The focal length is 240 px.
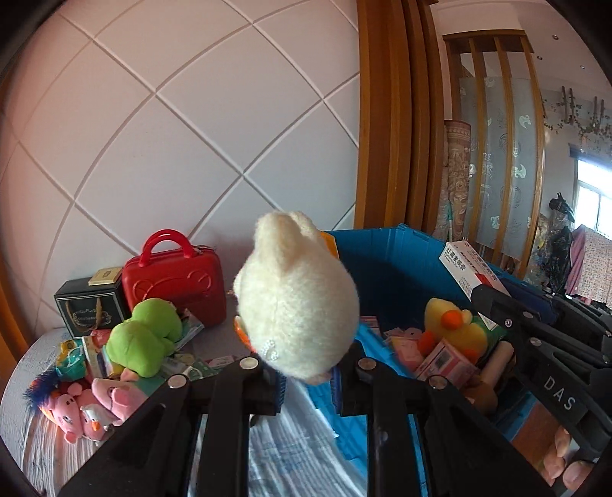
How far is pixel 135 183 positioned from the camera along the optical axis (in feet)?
1.79

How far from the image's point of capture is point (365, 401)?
68 millimetres

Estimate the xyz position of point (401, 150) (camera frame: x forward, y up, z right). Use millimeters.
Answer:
(791, 420, 374)

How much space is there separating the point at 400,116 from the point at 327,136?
0.30m

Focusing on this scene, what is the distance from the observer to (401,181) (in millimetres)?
842

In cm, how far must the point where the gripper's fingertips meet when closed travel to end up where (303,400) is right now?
41.1

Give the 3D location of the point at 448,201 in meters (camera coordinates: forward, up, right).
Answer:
(1.084, 0.311, 0.784)

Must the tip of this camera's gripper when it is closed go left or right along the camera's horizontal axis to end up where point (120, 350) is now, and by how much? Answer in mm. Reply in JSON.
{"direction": "left", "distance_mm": 364}

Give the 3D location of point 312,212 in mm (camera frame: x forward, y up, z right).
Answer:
(882, 174, 28)

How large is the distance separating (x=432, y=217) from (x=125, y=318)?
132.0 centimetres

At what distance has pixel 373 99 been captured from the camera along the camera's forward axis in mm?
701

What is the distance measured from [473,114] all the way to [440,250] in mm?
1313

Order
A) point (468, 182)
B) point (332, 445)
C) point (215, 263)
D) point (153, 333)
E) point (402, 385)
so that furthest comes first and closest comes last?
1. point (468, 182)
2. point (215, 263)
3. point (153, 333)
4. point (332, 445)
5. point (402, 385)

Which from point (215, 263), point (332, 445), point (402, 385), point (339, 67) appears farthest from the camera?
point (339, 67)

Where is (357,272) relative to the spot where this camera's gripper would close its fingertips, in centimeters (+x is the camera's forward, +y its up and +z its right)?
(53.7, -0.5, 15.2)

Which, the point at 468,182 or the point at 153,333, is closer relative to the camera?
the point at 153,333

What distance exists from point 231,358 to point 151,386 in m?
0.22

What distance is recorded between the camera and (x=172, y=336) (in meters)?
0.47

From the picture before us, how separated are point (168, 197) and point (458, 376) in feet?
2.73

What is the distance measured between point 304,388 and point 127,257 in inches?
25.80

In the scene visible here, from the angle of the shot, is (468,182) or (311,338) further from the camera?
(468,182)

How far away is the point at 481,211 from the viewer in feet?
3.93

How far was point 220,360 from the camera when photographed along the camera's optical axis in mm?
517

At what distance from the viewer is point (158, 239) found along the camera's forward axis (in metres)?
0.53

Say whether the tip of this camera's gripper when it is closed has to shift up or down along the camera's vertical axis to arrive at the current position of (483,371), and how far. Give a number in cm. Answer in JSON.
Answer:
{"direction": "down", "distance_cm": 17.8}

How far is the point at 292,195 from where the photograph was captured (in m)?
0.82

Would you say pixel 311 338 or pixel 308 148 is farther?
pixel 308 148
